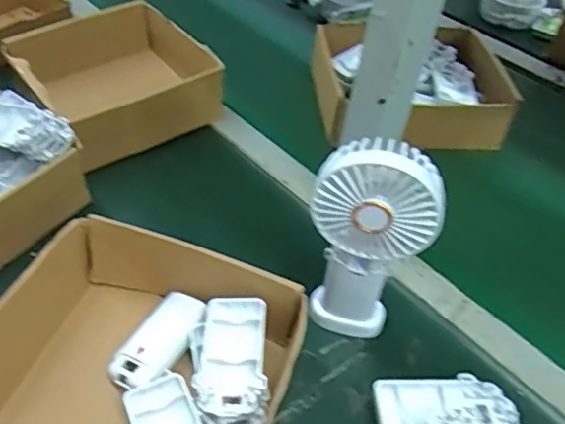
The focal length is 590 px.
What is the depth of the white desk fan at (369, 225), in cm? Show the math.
Edge pixels: (376, 137), (376, 337)
Physical size ≈ 15.5 cm
Size in the image = 337 - 137 = 200 px
Depth = focal length × physical size / size in the image = 590 × 15.5 / 200 = 45.7 cm
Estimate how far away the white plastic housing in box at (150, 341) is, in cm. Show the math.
Edge pixels: (197, 298), (119, 386)
Physical size ≈ 9.5 cm
Size in the image = √((197 - 119)² + (386 - 298)²) = 118 px
Depth = focal length × physical size / size in the image = 590 × 9.5 / 118 = 47.5 cm
